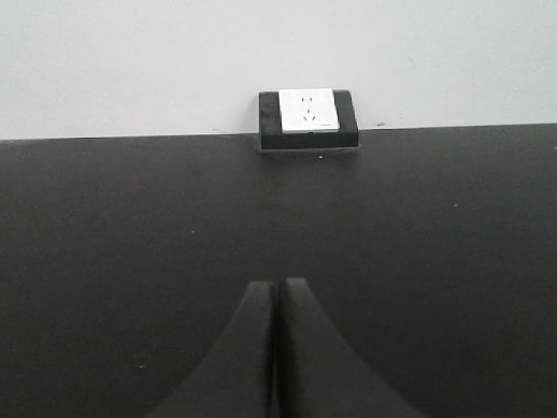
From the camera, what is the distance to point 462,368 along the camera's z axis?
0.371 meters

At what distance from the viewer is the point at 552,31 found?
82.9 cm

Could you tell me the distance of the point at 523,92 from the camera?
34.30 inches

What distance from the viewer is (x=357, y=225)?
0.564m

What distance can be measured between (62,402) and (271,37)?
61.2 cm

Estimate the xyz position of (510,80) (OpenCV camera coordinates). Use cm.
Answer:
(37.6, -21.0, 86.0)

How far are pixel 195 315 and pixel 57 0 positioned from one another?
0.568 m

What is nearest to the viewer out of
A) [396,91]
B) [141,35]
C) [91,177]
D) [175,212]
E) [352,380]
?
[352,380]

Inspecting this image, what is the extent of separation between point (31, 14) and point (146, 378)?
62.4 centimetres

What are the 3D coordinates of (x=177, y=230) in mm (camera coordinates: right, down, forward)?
(-105, 22, 558)

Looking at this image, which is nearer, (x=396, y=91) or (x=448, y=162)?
(x=448, y=162)

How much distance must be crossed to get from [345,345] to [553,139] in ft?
2.762

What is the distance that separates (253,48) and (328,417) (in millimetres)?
792

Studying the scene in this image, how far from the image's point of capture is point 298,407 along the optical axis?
0.078 metres

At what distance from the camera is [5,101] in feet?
2.686

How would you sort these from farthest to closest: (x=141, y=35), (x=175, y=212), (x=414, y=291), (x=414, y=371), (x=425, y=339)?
(x=141, y=35) > (x=175, y=212) > (x=414, y=291) > (x=425, y=339) > (x=414, y=371)

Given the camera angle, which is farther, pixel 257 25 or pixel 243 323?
pixel 257 25

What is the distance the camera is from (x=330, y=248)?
20.43 inches

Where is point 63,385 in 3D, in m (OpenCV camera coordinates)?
(-0.143, 0.117, 0.361)

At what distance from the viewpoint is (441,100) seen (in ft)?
2.848

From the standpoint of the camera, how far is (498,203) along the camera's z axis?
23.97 inches

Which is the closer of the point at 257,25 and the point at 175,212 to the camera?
the point at 175,212

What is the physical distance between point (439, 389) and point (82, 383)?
236mm
